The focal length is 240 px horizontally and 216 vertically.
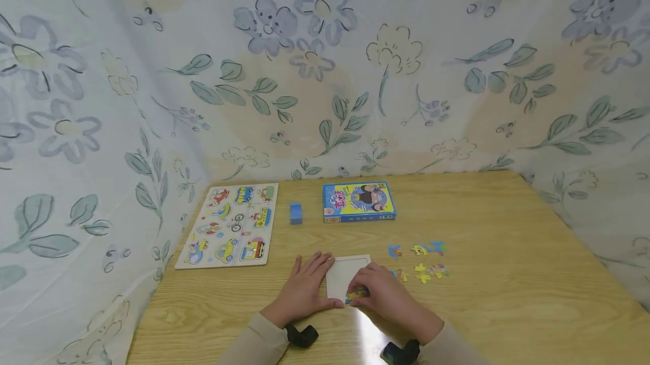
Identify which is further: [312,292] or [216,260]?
[216,260]

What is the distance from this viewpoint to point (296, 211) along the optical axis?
661 mm

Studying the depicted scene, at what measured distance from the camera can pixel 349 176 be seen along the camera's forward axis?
2.564ft

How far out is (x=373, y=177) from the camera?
2.557 ft

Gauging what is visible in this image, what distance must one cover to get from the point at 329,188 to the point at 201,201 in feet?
1.29

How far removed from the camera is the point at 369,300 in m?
0.46

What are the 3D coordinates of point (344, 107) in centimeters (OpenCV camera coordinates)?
(5.2, -20.3, 57.9)

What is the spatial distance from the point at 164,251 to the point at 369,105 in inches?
24.19

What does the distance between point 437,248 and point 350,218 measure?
0.22 metres

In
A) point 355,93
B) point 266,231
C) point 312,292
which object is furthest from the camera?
point 266,231

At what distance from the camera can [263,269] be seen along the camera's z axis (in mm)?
560

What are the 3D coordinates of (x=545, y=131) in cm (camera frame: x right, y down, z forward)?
(58.8, -15.0, 63.1)

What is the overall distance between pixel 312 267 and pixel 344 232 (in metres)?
0.14

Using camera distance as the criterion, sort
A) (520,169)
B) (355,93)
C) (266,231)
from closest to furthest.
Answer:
1. (355,93)
2. (266,231)
3. (520,169)

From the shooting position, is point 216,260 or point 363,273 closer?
point 363,273

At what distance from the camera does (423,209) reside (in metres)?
0.67

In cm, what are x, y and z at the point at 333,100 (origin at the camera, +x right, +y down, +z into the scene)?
(2.3, -21.5, 56.1)

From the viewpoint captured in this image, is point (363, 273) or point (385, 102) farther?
point (385, 102)

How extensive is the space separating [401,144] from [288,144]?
0.32 metres

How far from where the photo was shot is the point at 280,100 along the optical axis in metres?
0.56

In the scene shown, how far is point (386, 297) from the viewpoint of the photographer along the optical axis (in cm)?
42.3

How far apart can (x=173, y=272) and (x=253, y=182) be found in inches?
13.94

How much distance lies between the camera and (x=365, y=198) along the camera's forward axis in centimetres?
67.2
